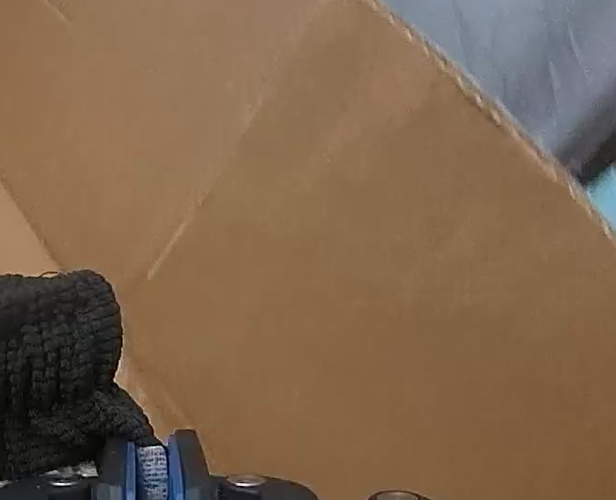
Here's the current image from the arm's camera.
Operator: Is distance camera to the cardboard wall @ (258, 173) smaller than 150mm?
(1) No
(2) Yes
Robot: (1)
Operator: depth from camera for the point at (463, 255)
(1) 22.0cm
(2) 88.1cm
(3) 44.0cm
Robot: (1)
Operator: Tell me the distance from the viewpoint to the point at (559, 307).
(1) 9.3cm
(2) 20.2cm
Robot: (2)
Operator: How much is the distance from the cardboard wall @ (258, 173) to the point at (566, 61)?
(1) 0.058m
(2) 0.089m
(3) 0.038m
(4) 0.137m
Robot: (4)
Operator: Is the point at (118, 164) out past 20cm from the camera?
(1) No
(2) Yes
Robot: (2)
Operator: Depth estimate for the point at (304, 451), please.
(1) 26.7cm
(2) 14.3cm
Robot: (1)
